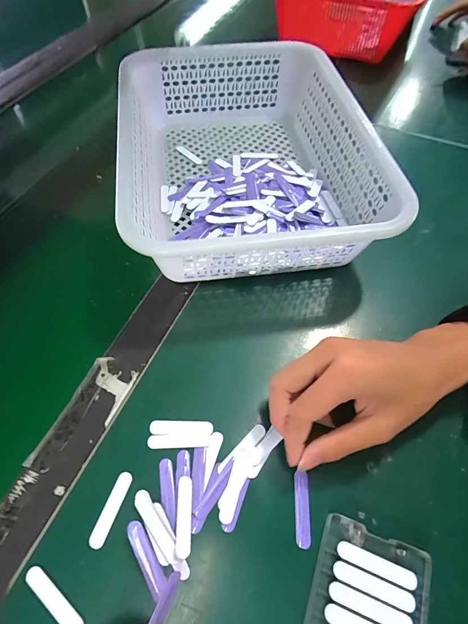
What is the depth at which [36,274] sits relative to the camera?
58.1 cm

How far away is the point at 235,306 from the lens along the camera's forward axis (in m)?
0.336

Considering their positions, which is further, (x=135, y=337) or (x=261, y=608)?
(x=135, y=337)

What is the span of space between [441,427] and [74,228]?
0.586 meters

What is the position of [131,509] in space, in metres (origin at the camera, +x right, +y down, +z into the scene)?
(-0.076, 0.147, 0.231)

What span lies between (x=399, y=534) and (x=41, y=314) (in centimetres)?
62.5

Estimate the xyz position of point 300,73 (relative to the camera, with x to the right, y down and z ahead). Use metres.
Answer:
(0.090, -0.327, 0.476)

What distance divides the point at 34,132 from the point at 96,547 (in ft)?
1.924

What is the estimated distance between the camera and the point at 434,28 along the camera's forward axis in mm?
826

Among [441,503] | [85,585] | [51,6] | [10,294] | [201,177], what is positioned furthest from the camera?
[51,6]

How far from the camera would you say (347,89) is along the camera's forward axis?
39.5cm

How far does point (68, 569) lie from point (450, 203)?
0.554 meters

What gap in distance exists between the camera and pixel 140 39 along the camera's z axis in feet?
4.427

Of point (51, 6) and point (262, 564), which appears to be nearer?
point (262, 564)

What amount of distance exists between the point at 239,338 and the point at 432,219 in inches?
11.61

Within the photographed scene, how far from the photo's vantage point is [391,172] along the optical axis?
0.329 meters

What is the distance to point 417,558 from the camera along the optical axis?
0.216 meters

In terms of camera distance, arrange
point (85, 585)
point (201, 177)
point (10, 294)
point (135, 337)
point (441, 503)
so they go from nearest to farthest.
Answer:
point (85, 585) → point (441, 503) → point (135, 337) → point (201, 177) → point (10, 294)

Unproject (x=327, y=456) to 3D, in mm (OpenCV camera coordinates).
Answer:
(67, 103, 231)

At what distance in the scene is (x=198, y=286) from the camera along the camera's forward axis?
1.126 feet

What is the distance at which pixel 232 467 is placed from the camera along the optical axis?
249 mm

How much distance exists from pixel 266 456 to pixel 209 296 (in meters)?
0.165

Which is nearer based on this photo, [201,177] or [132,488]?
[132,488]
